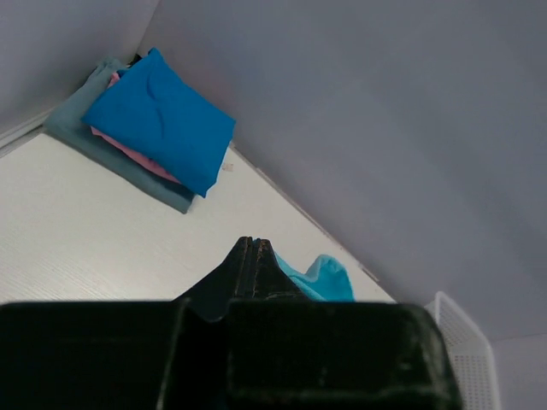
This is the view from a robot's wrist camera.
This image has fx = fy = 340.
the depth at the blue t-shirt seen at x=158, y=120? Round it.
=> Its depth is about 0.57 m.
i need the depth for the pink t-shirt seen at x=129, y=153
Round it.
=> I'd estimate 0.55 m.
Could you estimate how far the spot at pixel x=308, y=117 is from the camera? Round it.
=> Estimated at 0.70 m.
I'm trying to tell which is farther from the camera, the spot at pixel x=425, y=300 or the spot at pixel x=236, y=80.
=> The spot at pixel x=425, y=300 is the more distant one.
For this image, is the camera closer to the spot at pixel x=291, y=286 or not, when compared with the spot at pixel x=431, y=88?
=> yes
Please determine how far apart the blue t-shirt seen at x=158, y=120 and the pink t-shirt seen at x=129, y=153 are. Round it.
=> Close to 0.08 m.
